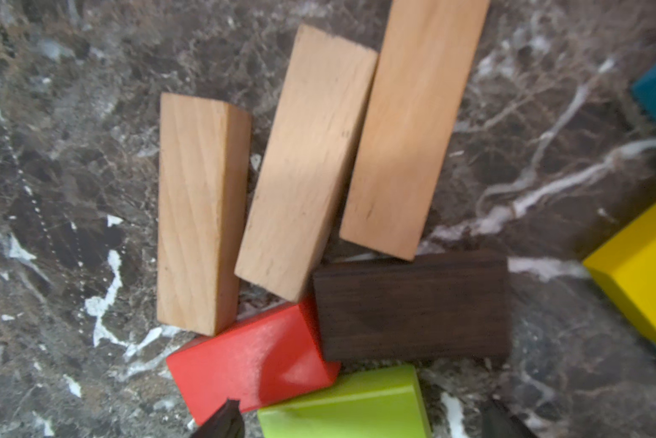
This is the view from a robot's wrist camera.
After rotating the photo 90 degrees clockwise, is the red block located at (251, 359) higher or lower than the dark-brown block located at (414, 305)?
Higher

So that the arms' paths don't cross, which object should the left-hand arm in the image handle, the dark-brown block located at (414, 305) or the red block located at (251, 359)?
The red block

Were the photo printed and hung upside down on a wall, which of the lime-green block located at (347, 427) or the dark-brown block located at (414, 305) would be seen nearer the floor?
The dark-brown block

